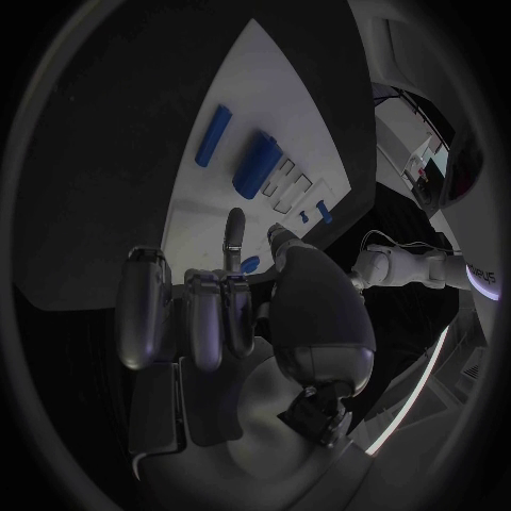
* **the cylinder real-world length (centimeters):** 6.0
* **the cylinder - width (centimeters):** 3.1
